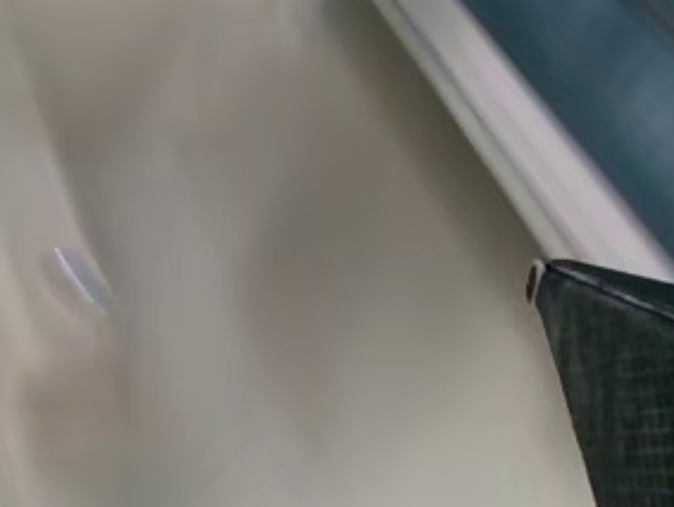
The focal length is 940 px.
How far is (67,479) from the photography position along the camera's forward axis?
0.577ft

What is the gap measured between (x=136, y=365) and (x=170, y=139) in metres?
0.079

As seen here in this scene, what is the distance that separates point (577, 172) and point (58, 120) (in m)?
0.132

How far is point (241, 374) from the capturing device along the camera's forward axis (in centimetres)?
20.9

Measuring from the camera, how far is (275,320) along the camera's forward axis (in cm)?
22.4

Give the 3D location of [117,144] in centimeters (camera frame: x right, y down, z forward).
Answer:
(-5.9, -2.9, 24.5)

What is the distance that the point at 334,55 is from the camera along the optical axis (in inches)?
12.43

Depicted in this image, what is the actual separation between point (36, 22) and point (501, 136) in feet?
0.451

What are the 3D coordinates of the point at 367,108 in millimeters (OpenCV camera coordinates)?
(9, -46, 302)

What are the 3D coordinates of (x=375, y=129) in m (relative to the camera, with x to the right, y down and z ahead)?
(0.011, -0.039, 0.295)

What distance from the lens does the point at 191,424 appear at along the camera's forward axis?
195 millimetres

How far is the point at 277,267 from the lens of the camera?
0.237 metres

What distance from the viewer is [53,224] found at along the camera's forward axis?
0.216m

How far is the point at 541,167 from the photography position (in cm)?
23.9

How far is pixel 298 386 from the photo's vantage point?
21.4cm
